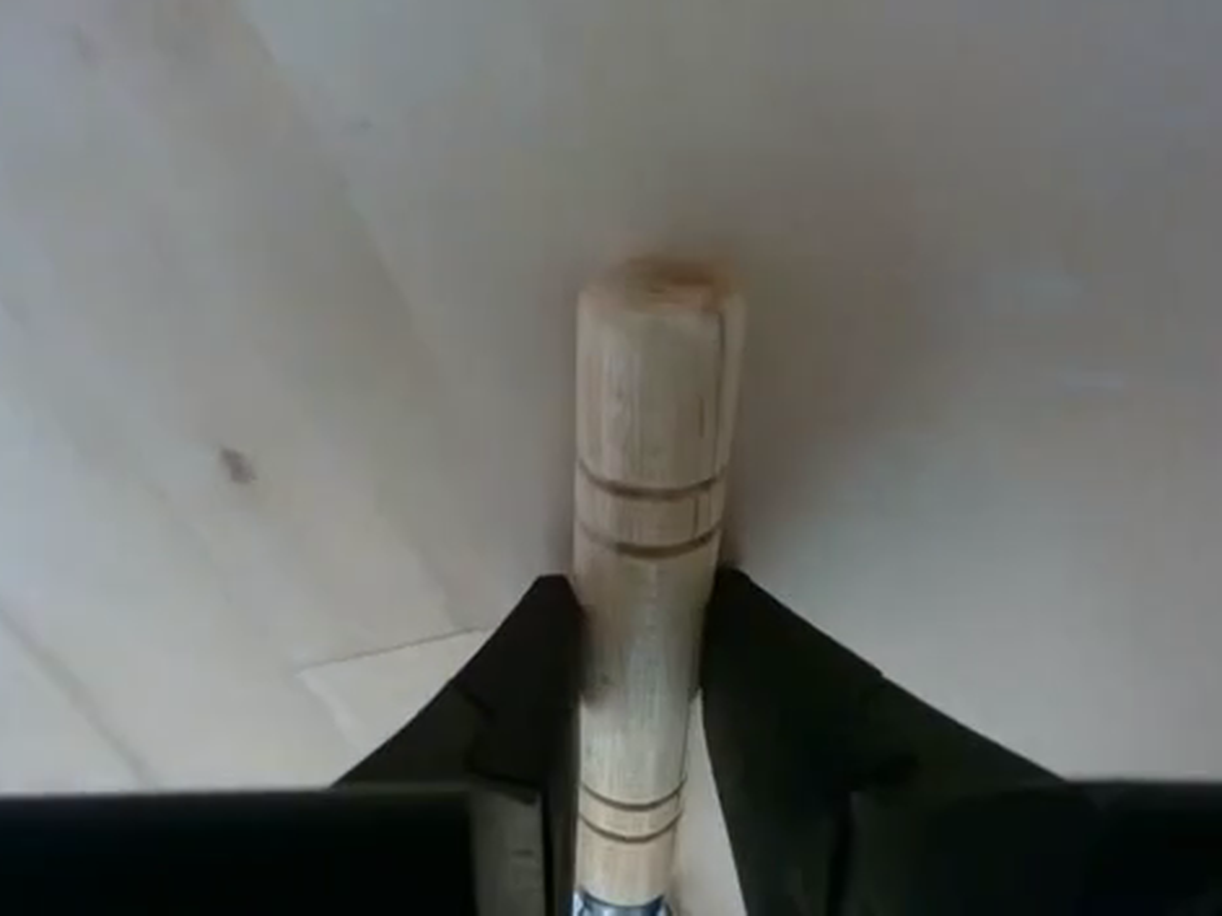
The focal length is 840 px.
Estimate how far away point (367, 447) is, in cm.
9.7
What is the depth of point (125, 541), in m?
0.11
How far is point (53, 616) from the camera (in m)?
0.12
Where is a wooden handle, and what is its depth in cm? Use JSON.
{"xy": [649, 476], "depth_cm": 8.2}
